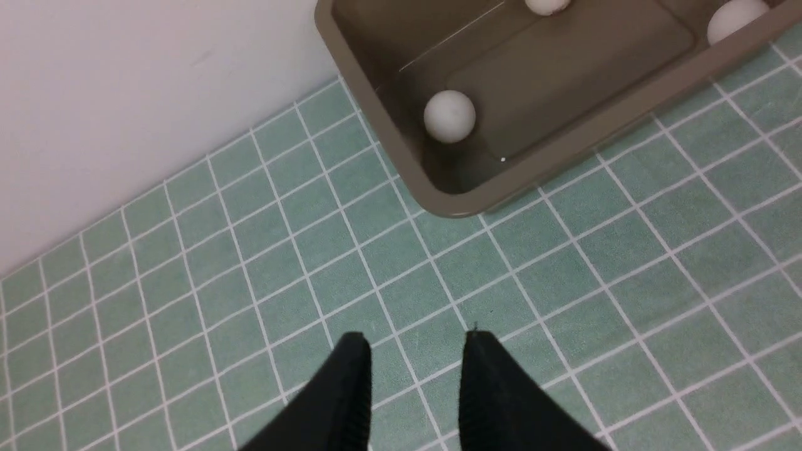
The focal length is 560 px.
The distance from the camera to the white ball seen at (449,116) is 17 inches.
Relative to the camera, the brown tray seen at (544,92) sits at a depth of 18 inches.
